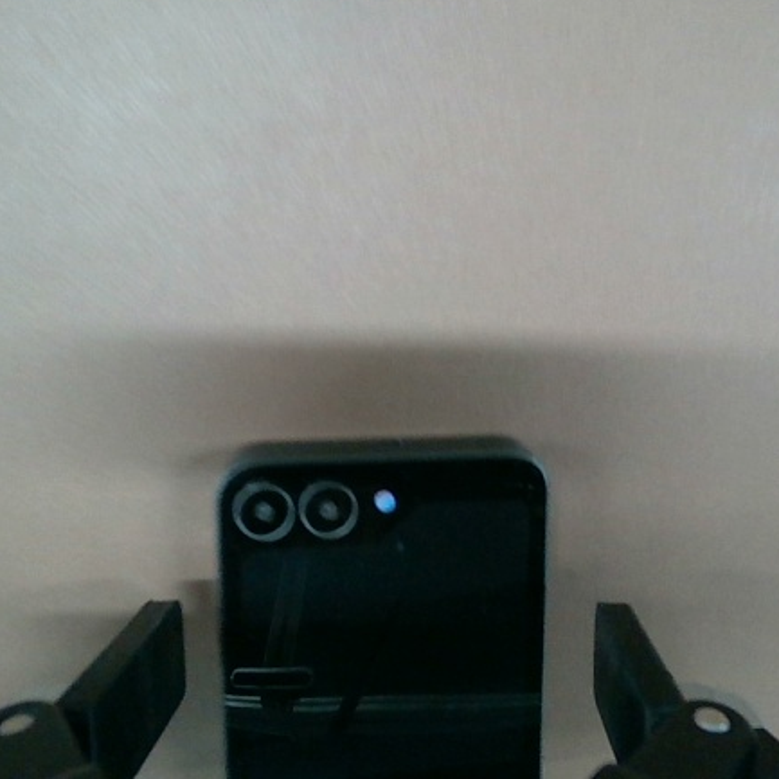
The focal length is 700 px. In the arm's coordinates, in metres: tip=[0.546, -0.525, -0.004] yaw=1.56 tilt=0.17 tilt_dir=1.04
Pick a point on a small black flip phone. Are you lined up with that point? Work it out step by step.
Small black flip phone: at (384, 537)
Going straight down, the gripper lands at: (390, 618)
Gap right in the image: about -0.001 m
Gap up in the image: about 0.025 m
Image right, in the arm's axes = (cos(yaw), sin(yaw)) = (cos(1.56), sin(1.56)) = (0.011, 1.000)
Image up, in the arm's axes = (-sin(yaw), cos(yaw)) = (-1.000, 0.011)
Move = gap right * image right + gap up * image up = -0.001 * (0.011, 1.000) + 0.025 * (-1.000, 0.011) = (-0.025, -0.001) m
New position = tip + move = (0.546, -0.525) + (-0.025, -0.001) = (0.521, -0.526) m
Length of the move = sqrt((-0.025)^2 + (-0.001)^2) = 0.025 m
Lined up (within 0.02 m)? 0.025 >= 0.02, so no
